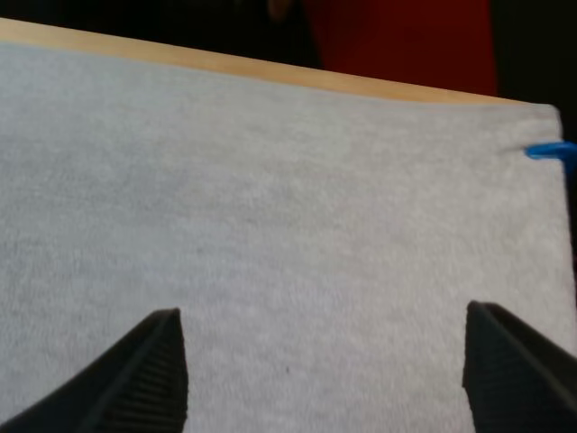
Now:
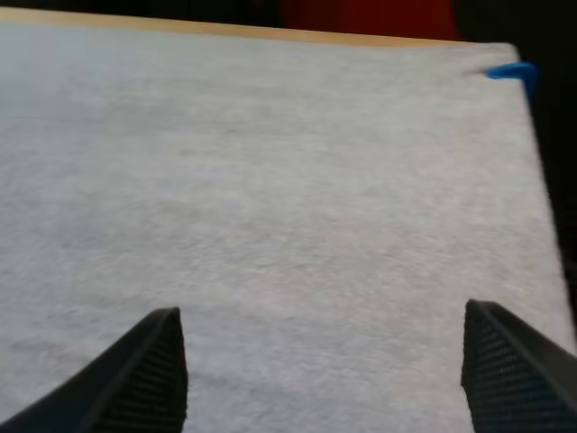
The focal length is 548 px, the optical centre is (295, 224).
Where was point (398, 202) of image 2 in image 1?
[422, 334]
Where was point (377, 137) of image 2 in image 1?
[403, 239]
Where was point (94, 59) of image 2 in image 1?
[99, 104]
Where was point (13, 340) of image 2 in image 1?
out of view
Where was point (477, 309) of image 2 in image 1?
on the gripper
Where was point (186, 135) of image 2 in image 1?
[200, 221]
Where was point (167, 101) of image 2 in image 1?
[180, 171]
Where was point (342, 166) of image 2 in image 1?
[365, 278]
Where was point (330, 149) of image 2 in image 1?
[353, 252]
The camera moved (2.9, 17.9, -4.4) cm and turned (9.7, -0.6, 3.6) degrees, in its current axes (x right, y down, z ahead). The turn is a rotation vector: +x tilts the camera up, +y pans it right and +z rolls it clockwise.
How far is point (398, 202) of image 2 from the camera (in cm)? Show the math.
Match in image 1: (422, 334)
Lens distortion: small
Corrected for the turn = (422, 334) rotated by (-9.7, 0.6, -3.6) degrees = (445, 426)
Disparity in y = 426 - 202 = 224 px
Pixels from centre = 426 - 224 = 202 px
Depth = (focal length · move down - pixels from centre · move ahead) / disparity = (548 · 17.9 - 202 · (-4.4)) / 224 = (9809.2 - (-888.8)) / 224 = 10698 / 224 = 47.8 cm
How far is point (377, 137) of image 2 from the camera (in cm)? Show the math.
Match in image 1: (403, 239)
Lens distortion: small
Corrected for the turn = (403, 239) rotated by (-9.7, 0.6, -3.6) degrees = (415, 326)
Disparity in y = 326 - 137 = 189 px
Pixels from centre = 326 - 224 = 102 px
Depth = (focal length · move down - pixels from centre · move ahead) / disparity = (548 · 17.9 - 102 · (-4.4)) / 189 = (9809.2 - (-448.8)) / 189 = 10258 / 189 = 54.3 cm
